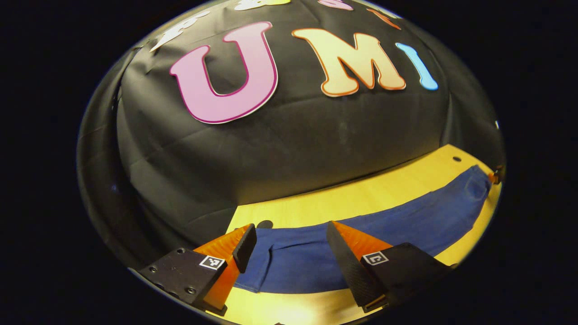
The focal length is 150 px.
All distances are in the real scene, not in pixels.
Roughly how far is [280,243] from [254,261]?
88mm

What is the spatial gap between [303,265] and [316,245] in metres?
0.07

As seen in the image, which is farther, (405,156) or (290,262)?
(405,156)

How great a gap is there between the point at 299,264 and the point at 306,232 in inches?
4.08

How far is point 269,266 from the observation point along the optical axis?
25.5cm

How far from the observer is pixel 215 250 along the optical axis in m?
0.08

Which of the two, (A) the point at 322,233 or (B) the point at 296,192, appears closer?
(A) the point at 322,233

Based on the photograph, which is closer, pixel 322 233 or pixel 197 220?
pixel 322 233

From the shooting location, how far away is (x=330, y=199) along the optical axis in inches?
18.22

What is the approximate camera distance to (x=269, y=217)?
44.8cm

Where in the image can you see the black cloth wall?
(280, 144)

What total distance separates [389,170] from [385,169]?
0.02 m

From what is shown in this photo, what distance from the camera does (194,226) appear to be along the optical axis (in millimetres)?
485

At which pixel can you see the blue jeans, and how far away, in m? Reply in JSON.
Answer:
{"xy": [384, 228], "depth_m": 0.263}

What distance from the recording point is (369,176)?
515mm

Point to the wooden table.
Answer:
(361,196)

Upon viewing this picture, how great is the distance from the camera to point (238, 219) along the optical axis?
47.5cm

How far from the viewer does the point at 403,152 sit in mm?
474

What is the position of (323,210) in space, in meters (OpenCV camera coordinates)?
(0.105, 0.160, 0.422)

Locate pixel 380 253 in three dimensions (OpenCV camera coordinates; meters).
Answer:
(0.059, 0.066, 0.062)
